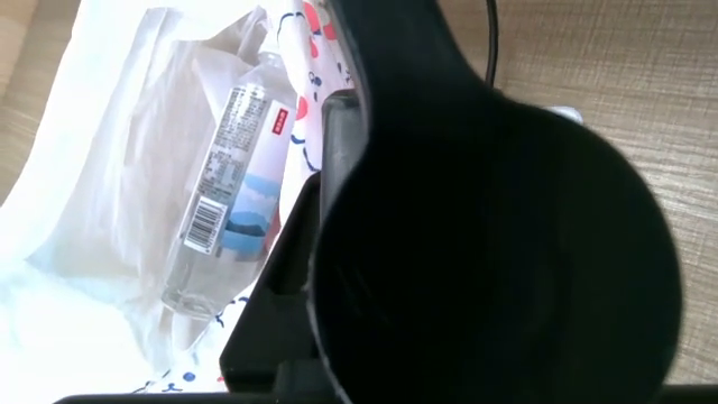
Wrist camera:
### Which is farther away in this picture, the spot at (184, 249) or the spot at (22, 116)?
Comparing the spot at (184, 249) with the spot at (22, 116), the object at greater depth is the spot at (22, 116).

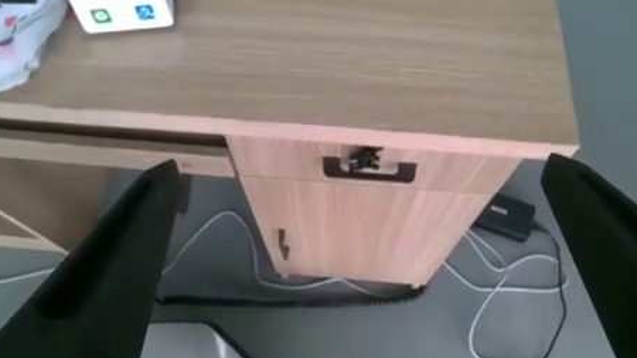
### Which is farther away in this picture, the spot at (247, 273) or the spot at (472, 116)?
Comparing the spot at (247, 273) with the spot at (472, 116), the object at greater depth is the spot at (247, 273).

